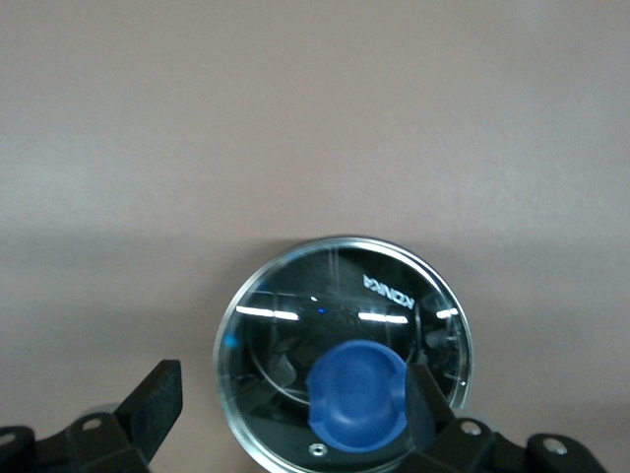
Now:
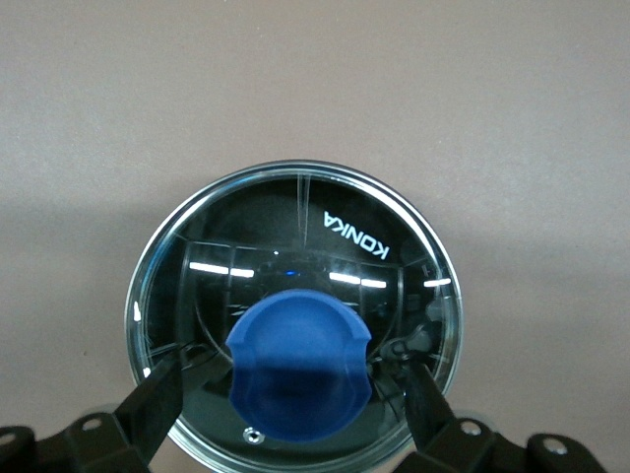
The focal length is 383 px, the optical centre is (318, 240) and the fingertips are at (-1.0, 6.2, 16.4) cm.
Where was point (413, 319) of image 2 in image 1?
[430, 345]
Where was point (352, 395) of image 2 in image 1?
[397, 413]
